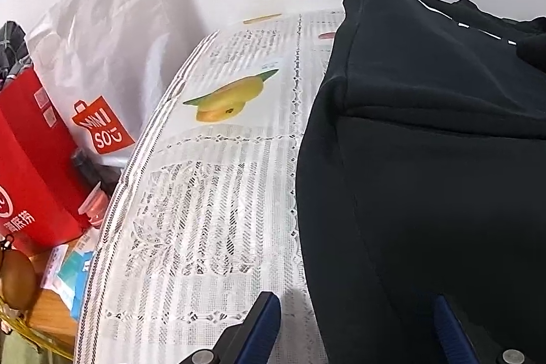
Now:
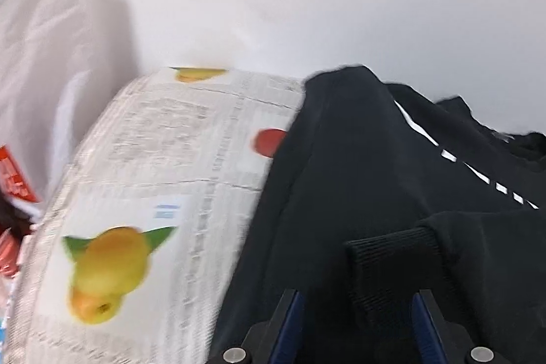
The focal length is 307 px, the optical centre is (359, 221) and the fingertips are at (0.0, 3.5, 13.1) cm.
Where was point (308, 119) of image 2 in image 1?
[352, 17]
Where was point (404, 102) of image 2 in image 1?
out of view
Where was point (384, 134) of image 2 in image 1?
[412, 14]
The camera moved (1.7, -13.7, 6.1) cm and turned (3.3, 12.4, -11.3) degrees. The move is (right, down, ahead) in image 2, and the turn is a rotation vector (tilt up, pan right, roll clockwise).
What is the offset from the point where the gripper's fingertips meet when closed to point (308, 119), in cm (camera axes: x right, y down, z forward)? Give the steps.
Same point in image 1: (352, 17)
Lens distortion: too large to triangulate
Depth by eye ≈ 22.1 cm
Right of the camera ≈ -3.8 cm
Down from the camera ≈ -7.7 cm
From the fingertips = (right, down, depth) − fingertips = (-3.8, -7.7, 22.1) − (0.0, 3.5, 13.1) = (-3.8, -11.2, 9.0) cm
If I closed now, would that point be between the fingertips? no
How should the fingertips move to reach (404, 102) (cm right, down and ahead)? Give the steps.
Same point in image 1: out of view, so can't triangulate
Depth by eye ≈ 29.0 cm
Right of the camera ≈ 4.5 cm
Down from the camera ≈ -11.9 cm
From the fingertips = (right, down, depth) − fingertips = (4.5, -11.9, 29.0) − (0.0, 3.5, 13.1) = (4.5, -15.4, 15.9) cm
If I closed now, would that point be between the fingertips? no
